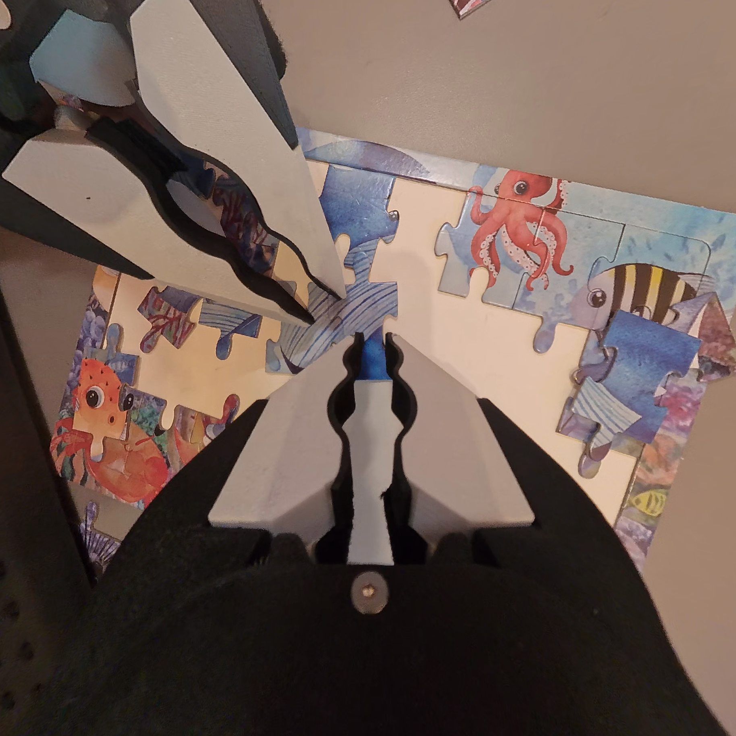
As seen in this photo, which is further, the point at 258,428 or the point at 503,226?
the point at 503,226

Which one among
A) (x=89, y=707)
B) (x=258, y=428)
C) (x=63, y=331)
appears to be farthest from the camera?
(x=63, y=331)

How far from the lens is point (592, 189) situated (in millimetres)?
141

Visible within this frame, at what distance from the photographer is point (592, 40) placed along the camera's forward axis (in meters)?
0.14

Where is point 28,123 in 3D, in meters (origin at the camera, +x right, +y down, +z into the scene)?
(-0.089, -0.064, 0.087)

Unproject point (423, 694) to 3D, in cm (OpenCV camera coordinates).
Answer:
(0.7, 4.0, 4.0)

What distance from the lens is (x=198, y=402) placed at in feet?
0.58

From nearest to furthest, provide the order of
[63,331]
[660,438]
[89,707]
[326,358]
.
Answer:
[89,707] < [326,358] < [660,438] < [63,331]

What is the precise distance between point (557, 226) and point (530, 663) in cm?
15.7

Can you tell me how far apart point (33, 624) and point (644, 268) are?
0.34m

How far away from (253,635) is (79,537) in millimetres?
215

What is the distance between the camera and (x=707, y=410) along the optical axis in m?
0.13

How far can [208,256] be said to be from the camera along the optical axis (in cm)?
11.5

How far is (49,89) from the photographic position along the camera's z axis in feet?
0.59

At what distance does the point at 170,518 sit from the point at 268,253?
0.449 ft

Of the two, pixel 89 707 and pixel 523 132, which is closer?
pixel 89 707

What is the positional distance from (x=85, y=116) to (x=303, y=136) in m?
0.09

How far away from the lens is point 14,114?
0.266ft

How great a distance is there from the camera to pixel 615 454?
139 mm

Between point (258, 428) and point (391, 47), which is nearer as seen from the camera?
point (258, 428)

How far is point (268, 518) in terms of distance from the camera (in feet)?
0.21

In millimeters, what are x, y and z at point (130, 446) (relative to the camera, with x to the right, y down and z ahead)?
(-132, 43, 183)

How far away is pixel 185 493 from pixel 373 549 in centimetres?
11.7
